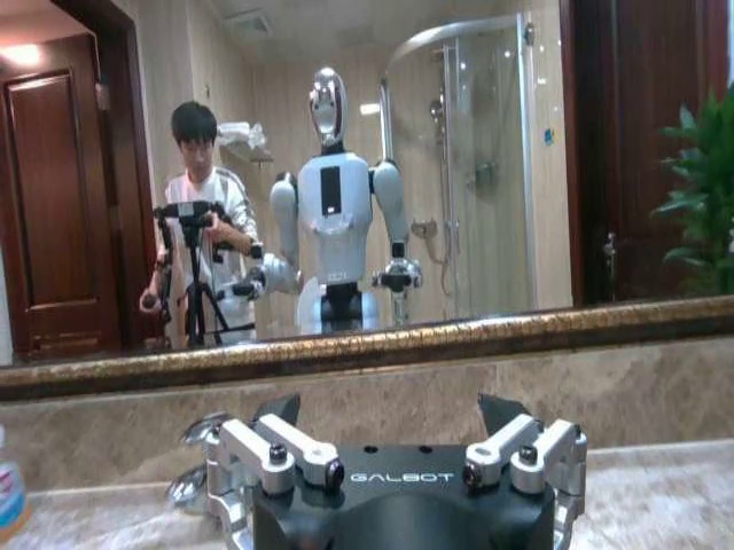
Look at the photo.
Prompt: How far back from the lens is the surface at (46, 193)?
Response: Roughly 6.7 feet

Prompt: I want to know how far the surface at (621, 521) is from the camera.
Response: Roughly 1.5 feet

Prompt: depth from camera for the surface at (195, 55)
Response: Roughly 7.1 feet

Prompt: I'd like the distance from the camera to the surface at (700, 348).
Response: Roughly 1.9 feet

Prompt: Work out how far the surface at (104, 246) is from the camera's viewpoint.
Response: Roughly 6.7 feet

Prompt: Which of these is closer to the viewer: the surface at (32, 344) or the surface at (618, 450)?
Response: The surface at (618, 450)

Prompt: Quick check: how far is the surface at (104, 246) from the surface at (618, 450)?
Response: Roughly 7.8 feet

